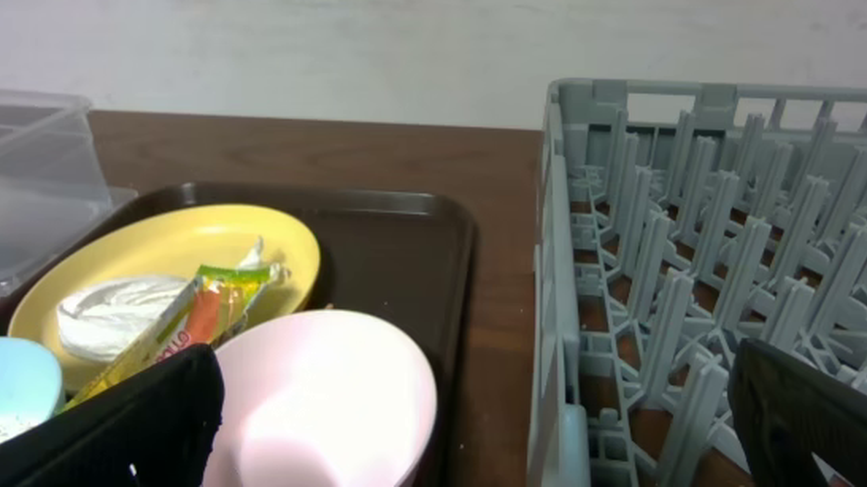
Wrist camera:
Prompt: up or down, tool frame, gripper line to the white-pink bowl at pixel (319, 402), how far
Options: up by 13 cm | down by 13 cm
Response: down by 13 cm

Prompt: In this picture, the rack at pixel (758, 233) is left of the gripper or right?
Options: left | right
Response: right

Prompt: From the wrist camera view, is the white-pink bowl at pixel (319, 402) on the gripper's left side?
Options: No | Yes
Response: Yes

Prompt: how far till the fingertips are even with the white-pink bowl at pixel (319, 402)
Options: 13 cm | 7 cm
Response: 13 cm

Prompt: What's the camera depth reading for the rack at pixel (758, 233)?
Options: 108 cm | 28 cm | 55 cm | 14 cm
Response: 28 cm

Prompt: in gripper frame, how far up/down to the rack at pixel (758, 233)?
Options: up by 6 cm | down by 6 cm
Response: down by 6 cm

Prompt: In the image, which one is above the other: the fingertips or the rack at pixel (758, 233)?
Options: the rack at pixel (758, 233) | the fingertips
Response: the rack at pixel (758, 233)

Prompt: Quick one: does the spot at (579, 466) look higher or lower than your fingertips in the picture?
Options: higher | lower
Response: lower

